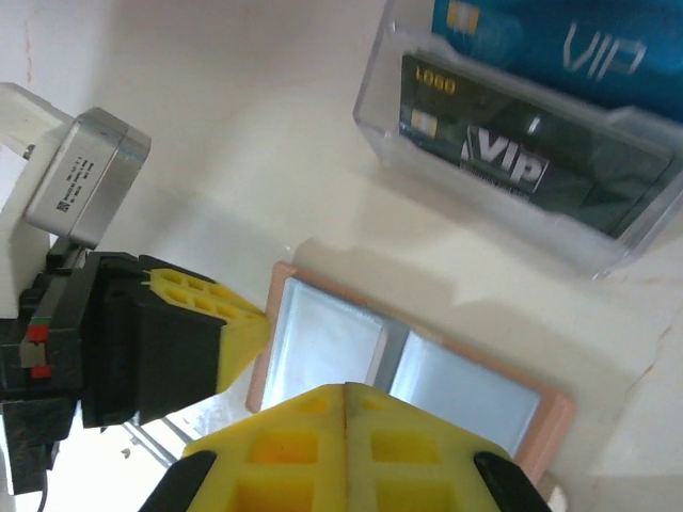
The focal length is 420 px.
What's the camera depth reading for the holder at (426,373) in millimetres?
193mm

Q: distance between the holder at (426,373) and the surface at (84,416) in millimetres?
146mm

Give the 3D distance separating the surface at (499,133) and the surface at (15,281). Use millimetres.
179mm

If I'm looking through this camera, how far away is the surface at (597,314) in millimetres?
163mm

